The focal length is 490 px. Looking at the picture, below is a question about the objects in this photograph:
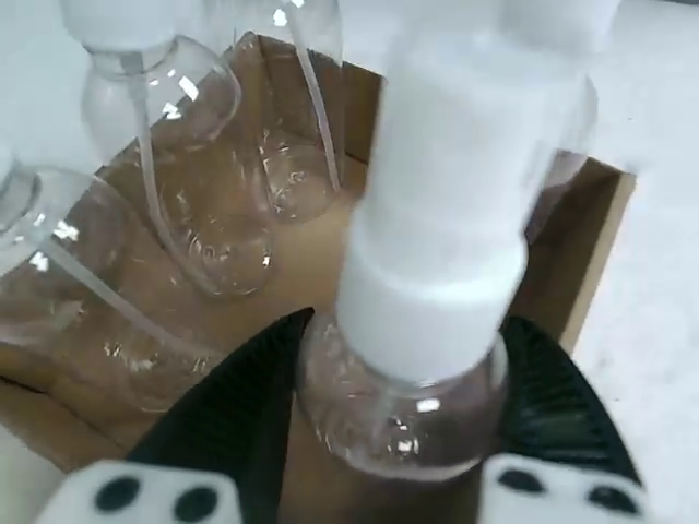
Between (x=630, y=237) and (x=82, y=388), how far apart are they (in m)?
0.218

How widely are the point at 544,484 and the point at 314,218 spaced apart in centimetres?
14.6

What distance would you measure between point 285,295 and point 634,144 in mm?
173

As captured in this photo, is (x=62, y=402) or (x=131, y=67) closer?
(x=131, y=67)

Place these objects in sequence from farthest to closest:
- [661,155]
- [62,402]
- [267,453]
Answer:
[661,155] → [62,402] → [267,453]

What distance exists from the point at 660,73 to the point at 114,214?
0.263 meters

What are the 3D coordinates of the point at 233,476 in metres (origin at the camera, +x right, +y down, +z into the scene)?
(-0.021, 0.035, 0.080)

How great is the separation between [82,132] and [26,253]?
5.89 inches

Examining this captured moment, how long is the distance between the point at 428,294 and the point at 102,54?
8.6cm

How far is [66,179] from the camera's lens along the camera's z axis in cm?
10.1

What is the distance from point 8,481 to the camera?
0.158 m

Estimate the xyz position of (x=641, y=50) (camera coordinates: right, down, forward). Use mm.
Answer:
(146, -110, 256)

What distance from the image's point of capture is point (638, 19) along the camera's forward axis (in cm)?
26.7

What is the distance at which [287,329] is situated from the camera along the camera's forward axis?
0.391ft

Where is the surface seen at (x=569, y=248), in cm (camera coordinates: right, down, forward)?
(7.3, -0.5, 17.3)

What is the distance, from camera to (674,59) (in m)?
0.254

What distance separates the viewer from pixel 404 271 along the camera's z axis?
0.081 meters

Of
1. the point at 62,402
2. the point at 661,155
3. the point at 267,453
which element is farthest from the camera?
the point at 661,155

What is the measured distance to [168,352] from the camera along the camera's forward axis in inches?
6.80

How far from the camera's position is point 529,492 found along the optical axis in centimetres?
7.3

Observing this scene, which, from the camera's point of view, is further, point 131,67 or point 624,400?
point 624,400

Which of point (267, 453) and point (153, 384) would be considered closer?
point (267, 453)

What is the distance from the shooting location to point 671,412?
0.571 feet
